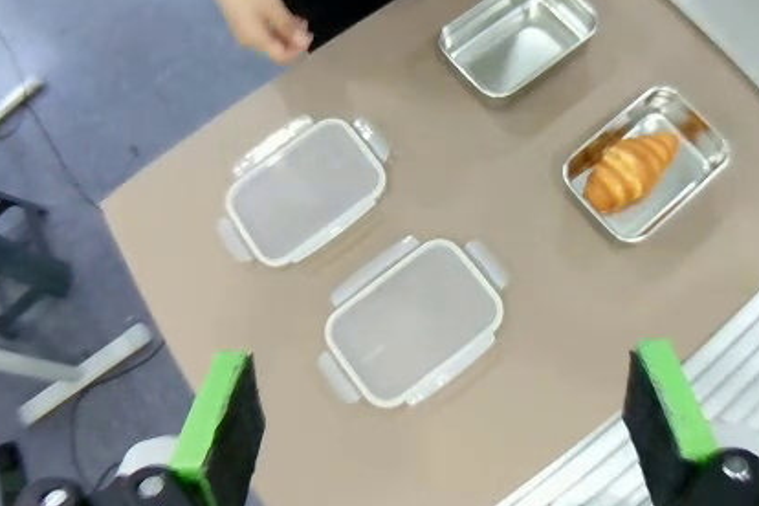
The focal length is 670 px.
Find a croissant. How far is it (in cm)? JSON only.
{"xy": [635, 164], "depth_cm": 74.2}
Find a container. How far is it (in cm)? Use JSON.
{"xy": [532, 22], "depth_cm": 87.7}
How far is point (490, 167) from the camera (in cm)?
80.4
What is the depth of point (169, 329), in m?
0.751
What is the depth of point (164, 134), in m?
1.866
